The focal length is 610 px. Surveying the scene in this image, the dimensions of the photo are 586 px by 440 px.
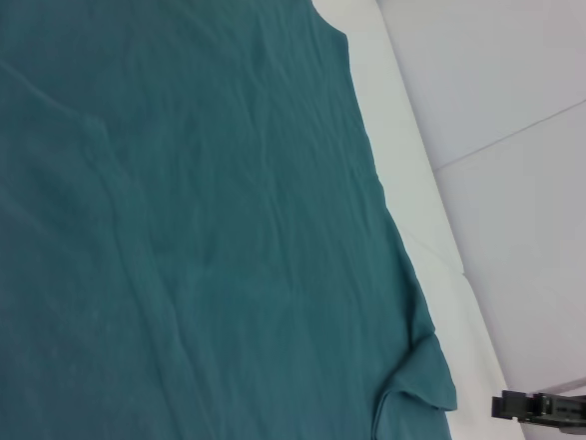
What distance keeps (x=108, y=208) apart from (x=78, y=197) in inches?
0.67

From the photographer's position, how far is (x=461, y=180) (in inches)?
38.10

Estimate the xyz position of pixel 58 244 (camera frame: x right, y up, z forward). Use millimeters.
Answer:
(-95, -10, 246)

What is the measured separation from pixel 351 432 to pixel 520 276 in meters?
0.554

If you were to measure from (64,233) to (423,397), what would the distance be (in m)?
0.359

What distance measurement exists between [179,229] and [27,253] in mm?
103

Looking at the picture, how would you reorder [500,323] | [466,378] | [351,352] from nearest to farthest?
1. [351,352]
2. [466,378]
3. [500,323]

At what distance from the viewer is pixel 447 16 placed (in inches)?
41.83

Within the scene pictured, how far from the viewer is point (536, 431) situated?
799 millimetres

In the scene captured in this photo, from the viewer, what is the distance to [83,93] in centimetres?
30.3

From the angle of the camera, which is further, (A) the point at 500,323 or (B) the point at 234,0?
(A) the point at 500,323

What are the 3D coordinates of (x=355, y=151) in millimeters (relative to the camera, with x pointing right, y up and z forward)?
(67, 73, 655)

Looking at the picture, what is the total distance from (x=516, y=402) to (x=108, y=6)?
46.1cm

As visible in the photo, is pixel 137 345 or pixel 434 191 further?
pixel 434 191

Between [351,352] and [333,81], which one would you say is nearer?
[351,352]

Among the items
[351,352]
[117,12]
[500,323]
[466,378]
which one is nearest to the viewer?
[117,12]

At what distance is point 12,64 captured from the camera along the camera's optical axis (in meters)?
0.269

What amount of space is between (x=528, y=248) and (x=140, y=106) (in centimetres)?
68.8

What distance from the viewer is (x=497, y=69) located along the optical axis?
0.984 metres

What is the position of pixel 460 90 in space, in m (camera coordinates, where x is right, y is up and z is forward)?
(0.275, 0.212, 1.012)

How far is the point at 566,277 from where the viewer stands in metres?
0.836

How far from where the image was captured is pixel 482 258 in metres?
0.911

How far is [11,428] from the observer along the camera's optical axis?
198 millimetres
